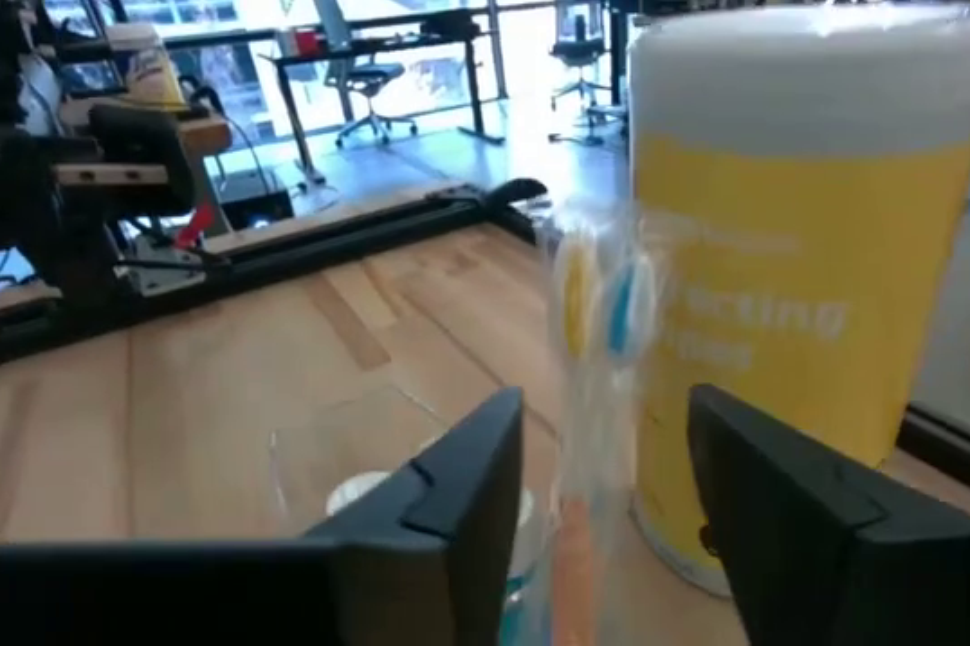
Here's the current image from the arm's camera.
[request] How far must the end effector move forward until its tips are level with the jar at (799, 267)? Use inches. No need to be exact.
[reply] 2 inches
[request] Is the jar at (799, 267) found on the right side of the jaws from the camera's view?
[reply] yep
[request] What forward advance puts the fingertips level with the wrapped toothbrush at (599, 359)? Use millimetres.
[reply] 32 millimetres
